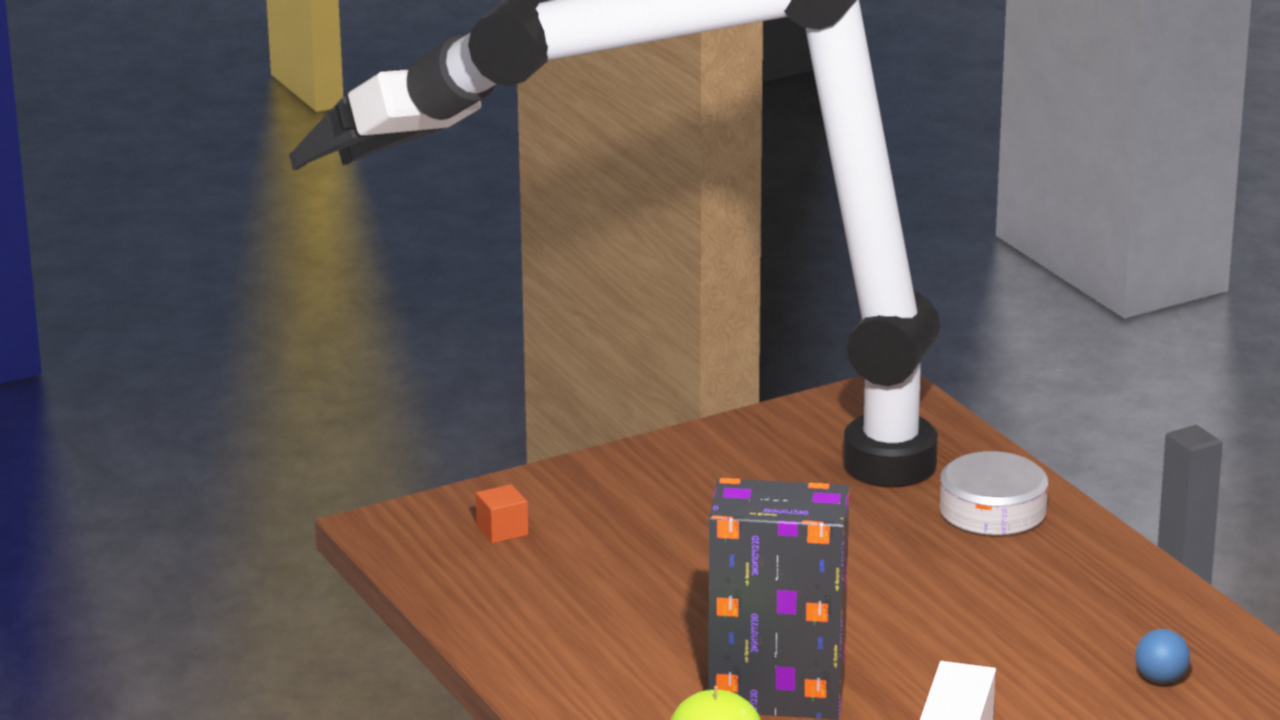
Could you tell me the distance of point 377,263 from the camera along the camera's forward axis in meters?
4.975

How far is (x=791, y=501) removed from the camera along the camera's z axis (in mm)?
2374

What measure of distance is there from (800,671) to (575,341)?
1.682 meters

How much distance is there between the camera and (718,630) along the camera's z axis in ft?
7.853

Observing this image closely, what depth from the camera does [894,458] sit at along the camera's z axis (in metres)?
2.705

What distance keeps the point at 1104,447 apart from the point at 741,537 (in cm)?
216.0

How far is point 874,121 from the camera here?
261.4 centimetres

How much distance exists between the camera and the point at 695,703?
7.629ft

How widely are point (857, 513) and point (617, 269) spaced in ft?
4.124

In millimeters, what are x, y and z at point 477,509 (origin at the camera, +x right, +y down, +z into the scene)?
(-129, 118, 2661)

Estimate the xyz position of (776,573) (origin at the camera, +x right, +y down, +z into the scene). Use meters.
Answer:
(0.096, 0.150, 2.367)

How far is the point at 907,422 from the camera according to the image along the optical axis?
2.713 m

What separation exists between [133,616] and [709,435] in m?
1.462

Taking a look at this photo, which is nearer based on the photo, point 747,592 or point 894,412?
point 747,592

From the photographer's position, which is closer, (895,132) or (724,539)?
(724,539)

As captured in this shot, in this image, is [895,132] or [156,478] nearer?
[156,478]

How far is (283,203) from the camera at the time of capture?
5171 mm
